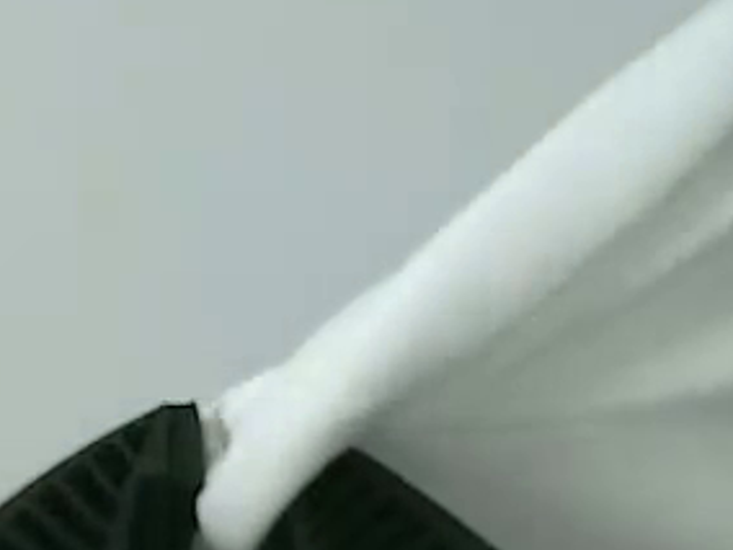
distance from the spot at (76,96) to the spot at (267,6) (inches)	4
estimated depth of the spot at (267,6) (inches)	20
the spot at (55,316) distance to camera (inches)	22
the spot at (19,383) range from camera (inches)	23
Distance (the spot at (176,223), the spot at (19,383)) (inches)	5
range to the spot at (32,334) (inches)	22
